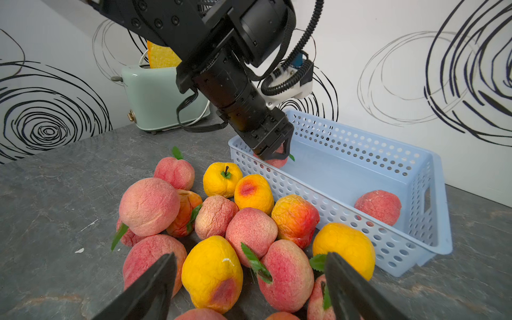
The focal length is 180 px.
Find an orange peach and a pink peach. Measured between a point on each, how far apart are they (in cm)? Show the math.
Orange peach: at (296, 216), depth ≈ 24.7 cm
Pink peach: at (150, 200), depth ≈ 21.1 cm
Gap across the image ≈ 18.3 cm
Depth gap = 24.7 - 21.1 = 3.6 cm
Distance = sqrt(gap across the image^2 + depth gap^2) = sqrt(18.3^2 + 3.6^2) = 18.7 cm
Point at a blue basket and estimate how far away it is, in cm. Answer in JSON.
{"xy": [349, 162], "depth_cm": 45.3}
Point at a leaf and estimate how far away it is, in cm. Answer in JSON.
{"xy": [258, 268], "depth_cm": 20.4}
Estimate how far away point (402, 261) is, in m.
0.229
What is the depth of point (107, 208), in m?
0.329
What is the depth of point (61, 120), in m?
0.519
